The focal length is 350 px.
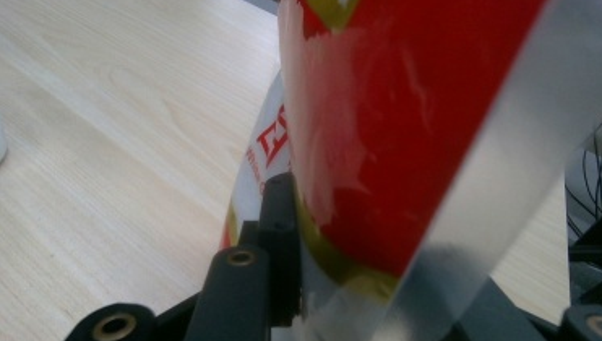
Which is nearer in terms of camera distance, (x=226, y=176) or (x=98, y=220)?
(x=98, y=220)

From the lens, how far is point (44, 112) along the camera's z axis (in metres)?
0.27

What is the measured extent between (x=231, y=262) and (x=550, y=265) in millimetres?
321

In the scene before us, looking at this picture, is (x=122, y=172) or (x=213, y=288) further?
(x=122, y=172)

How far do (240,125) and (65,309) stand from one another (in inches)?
7.97

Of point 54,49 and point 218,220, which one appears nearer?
point 218,220

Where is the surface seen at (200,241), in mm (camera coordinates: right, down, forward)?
(-62, 44, 215)

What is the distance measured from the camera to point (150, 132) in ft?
0.93

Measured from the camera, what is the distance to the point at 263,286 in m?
0.06

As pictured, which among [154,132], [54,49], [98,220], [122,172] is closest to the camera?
[98,220]

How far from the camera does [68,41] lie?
0.36 metres

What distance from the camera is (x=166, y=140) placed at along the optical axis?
0.28 meters

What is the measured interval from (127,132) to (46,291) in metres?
0.14

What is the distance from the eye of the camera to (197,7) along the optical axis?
534 millimetres

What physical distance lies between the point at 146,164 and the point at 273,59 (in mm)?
264

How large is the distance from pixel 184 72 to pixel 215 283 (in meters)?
0.35

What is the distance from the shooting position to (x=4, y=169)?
0.22 meters

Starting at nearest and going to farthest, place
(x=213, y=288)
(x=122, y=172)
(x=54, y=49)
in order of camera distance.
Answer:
(x=213, y=288) → (x=122, y=172) → (x=54, y=49)

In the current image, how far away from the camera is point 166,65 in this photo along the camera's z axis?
1.228ft

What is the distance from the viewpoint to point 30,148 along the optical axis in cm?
23.5

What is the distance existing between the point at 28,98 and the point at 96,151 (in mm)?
88

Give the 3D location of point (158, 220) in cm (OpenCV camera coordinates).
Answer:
(-9.0, 3.1, 21.9)

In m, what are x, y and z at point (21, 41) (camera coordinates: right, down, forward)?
(-0.273, -0.126, 0.336)
